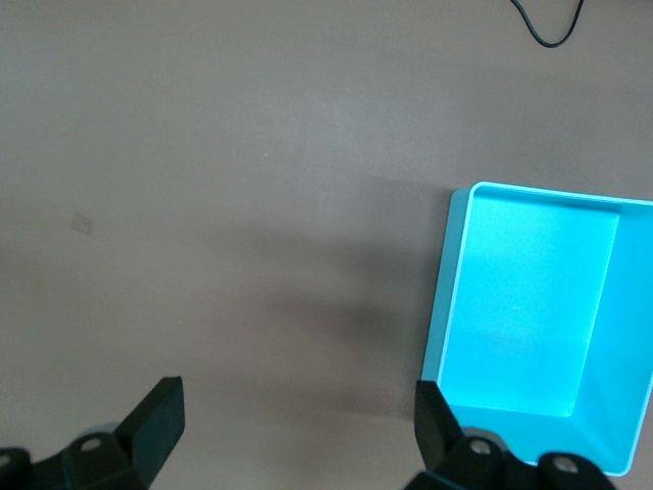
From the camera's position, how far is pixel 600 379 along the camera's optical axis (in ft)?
1.696

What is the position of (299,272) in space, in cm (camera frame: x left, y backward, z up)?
(4.0, -53.5, -3.4)

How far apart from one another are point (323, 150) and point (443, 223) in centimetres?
18.3

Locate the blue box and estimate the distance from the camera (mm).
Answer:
[448, 295], 457 mm

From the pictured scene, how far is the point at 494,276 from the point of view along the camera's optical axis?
530 millimetres

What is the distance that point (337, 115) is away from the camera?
502 mm

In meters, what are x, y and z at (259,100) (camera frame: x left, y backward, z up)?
(0.088, -0.501, 0.186)

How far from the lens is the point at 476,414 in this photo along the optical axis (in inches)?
21.42

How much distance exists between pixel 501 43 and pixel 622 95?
0.547 feet

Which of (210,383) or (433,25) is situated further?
(210,383)

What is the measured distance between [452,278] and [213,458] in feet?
1.451

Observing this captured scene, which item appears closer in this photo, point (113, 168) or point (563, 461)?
point (563, 461)

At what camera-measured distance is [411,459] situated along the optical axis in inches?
22.73

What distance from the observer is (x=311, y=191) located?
518 mm

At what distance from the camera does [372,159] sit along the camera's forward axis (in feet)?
1.671

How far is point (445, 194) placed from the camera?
0.514 m

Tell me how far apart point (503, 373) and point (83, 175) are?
2.084 ft

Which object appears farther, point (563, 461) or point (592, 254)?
point (592, 254)
